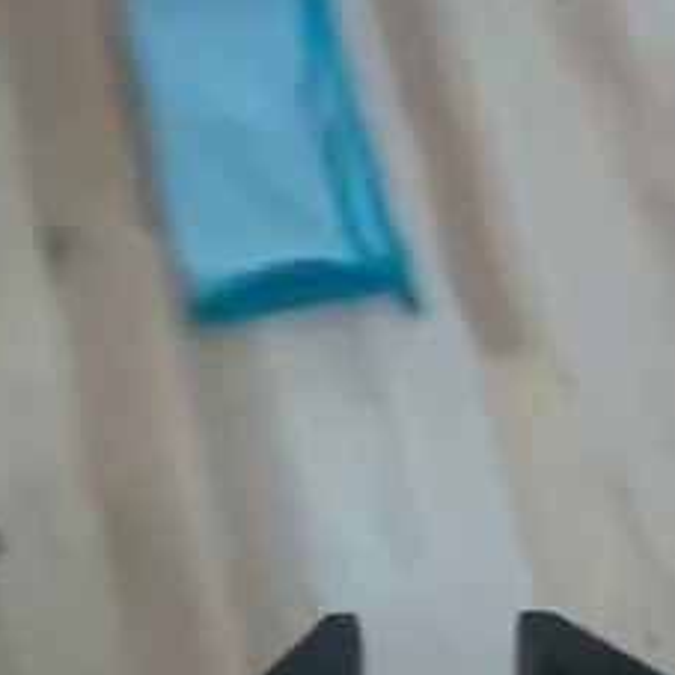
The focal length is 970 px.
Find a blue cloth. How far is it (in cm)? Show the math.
Location: (286, 242)
Opposite edges: (149, 155), (356, 101)
Size in pixels = sqrt((356 - 149)**2 + (155 - 101)**2) = 214 px
True size ~ 9.9 cm
Distance from the camera = focal length * true size / size in pixels = 970 * 9.9 / 214 = 44.9 cm
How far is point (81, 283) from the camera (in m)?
0.413
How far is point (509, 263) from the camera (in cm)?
45.2
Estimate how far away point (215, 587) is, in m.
0.397
